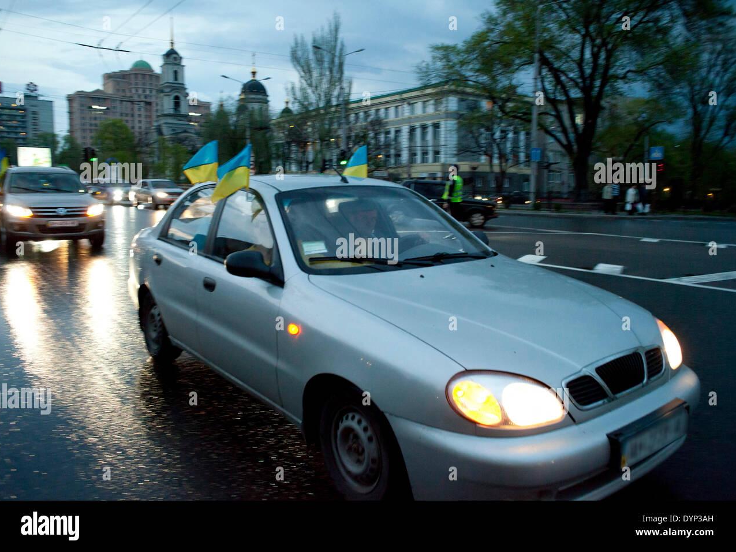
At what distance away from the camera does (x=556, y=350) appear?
258 centimetres

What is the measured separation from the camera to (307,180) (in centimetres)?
416

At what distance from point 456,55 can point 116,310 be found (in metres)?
33.2

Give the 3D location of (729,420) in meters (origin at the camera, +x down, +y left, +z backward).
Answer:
(0.86, -2.15, -3.81)

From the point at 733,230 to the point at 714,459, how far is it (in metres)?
19.3

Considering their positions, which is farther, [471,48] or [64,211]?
[471,48]

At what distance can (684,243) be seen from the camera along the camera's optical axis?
14.8m

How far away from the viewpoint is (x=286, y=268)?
3365mm

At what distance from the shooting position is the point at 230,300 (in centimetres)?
369

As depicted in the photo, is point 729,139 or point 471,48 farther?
point 729,139

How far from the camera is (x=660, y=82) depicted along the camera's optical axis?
35.8 meters

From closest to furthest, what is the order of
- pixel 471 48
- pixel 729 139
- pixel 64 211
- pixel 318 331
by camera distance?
pixel 318 331
pixel 64 211
pixel 471 48
pixel 729 139

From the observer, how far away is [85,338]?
5.97 meters

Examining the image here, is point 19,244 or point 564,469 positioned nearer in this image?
point 564,469

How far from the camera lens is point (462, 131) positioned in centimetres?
7552

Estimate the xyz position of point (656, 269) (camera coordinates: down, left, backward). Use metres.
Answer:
(-0.11, -4.68, -10.40)

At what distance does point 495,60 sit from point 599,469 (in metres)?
36.3

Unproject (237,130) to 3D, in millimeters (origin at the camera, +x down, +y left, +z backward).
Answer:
(-13859, 12457, -61045)

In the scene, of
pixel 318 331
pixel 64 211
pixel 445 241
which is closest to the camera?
pixel 318 331

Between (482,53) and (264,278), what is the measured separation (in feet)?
117

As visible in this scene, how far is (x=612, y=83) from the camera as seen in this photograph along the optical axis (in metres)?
36.2

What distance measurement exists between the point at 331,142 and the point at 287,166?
11.1m

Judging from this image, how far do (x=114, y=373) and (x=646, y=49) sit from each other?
36.0m
